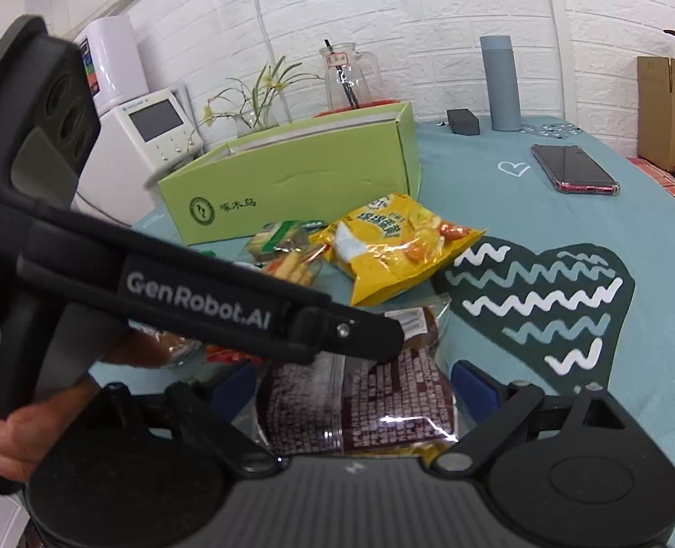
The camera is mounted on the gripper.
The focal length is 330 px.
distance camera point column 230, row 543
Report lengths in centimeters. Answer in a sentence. Judging by eye, point column 230, row 543 is 3.5cm from the camera.
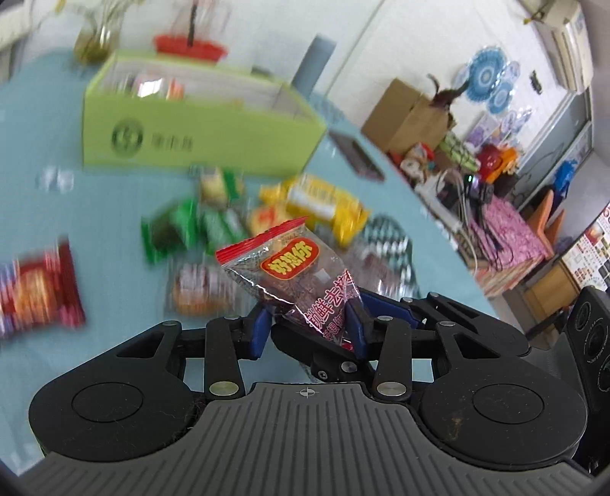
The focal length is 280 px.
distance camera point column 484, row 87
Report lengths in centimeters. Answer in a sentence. Judging by eye, point column 484, row 87 is 103.6cm from the camera.
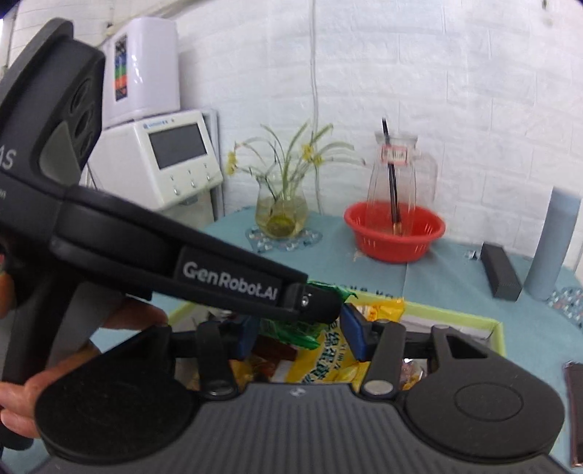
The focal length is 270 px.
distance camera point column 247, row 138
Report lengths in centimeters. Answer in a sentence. Judging by eye, point column 247, row 138 is 66.7cm from the camera.
